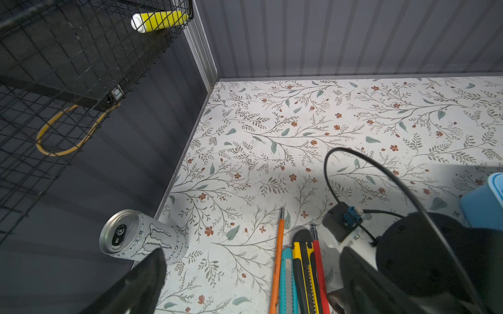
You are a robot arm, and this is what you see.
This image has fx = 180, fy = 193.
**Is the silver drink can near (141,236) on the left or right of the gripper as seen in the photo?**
left

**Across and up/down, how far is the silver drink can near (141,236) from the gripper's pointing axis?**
left: 0.144 metres and down: 0.106 metres

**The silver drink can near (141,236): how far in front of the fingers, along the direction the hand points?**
0.107 metres

